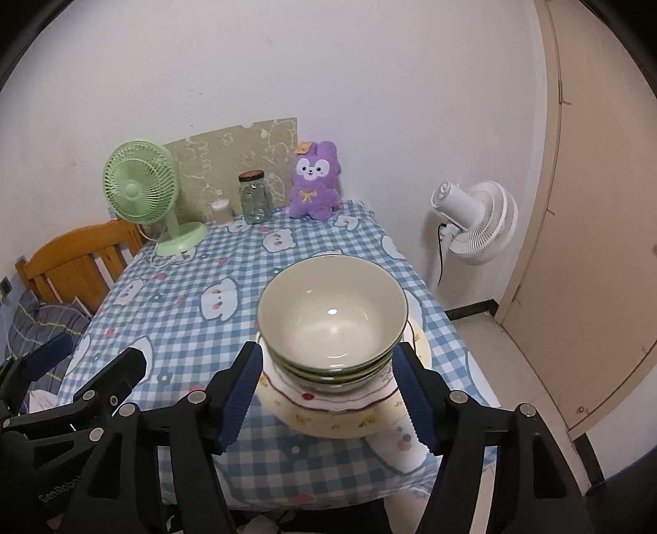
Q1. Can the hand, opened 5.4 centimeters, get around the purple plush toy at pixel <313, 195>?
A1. no

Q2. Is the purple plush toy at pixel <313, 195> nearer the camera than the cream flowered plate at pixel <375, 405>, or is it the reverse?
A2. The cream flowered plate, by the look of it.

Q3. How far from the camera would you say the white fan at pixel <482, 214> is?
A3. About 64.6 centimeters from the camera.

